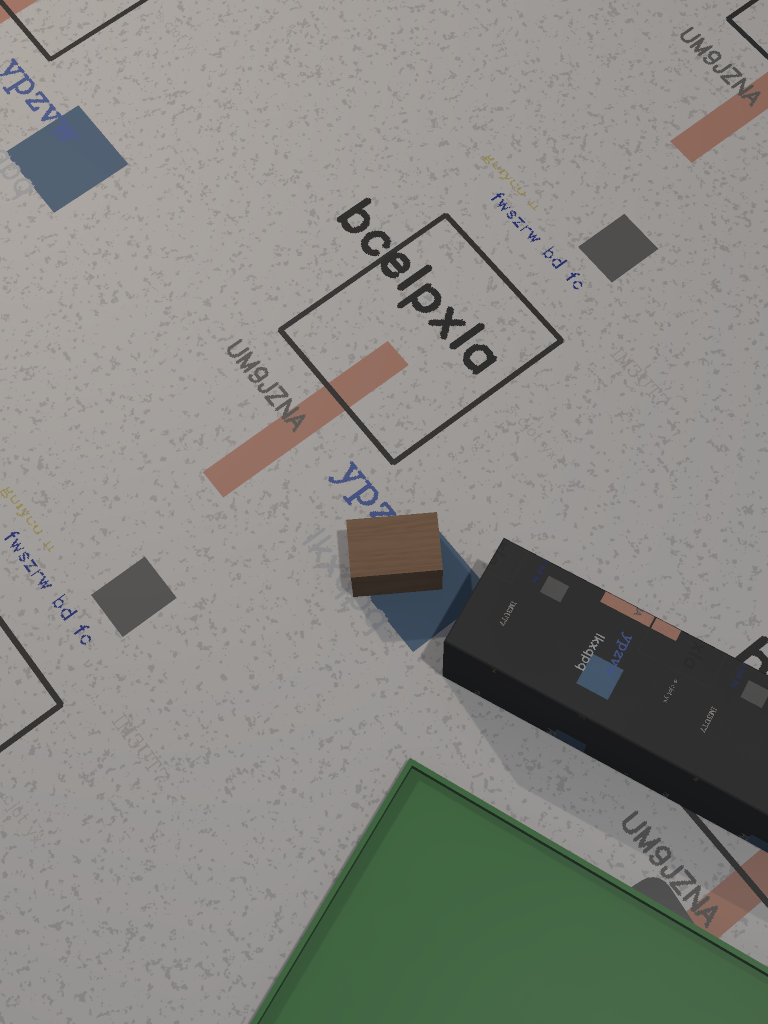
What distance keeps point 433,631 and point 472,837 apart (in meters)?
0.116

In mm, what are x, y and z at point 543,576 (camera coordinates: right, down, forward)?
(83, 33, 852)

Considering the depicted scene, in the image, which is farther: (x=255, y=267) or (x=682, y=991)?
(x=255, y=267)

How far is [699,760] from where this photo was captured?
0.816 metres

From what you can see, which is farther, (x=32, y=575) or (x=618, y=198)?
(x=618, y=198)

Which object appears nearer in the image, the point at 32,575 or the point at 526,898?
the point at 526,898

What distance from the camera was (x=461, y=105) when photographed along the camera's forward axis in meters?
1.037

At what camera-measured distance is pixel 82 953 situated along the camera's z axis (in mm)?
856

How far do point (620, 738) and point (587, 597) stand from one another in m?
0.074

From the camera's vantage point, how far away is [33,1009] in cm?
84.7

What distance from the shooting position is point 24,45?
1.062 metres

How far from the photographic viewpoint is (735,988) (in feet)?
2.754

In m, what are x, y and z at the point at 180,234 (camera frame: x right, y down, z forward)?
(-0.125, -0.170, 1.009)

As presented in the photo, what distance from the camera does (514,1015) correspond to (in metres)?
0.837

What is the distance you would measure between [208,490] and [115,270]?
15.7 cm

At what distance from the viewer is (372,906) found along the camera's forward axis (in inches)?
33.79

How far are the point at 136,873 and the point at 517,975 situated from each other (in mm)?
206
